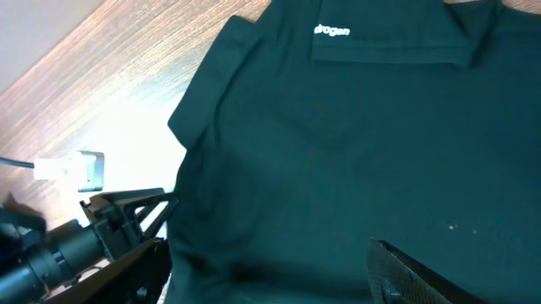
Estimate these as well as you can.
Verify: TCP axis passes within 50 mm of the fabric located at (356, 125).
no
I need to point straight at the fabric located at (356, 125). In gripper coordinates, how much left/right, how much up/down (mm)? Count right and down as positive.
93, 26
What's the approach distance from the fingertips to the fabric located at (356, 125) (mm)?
207
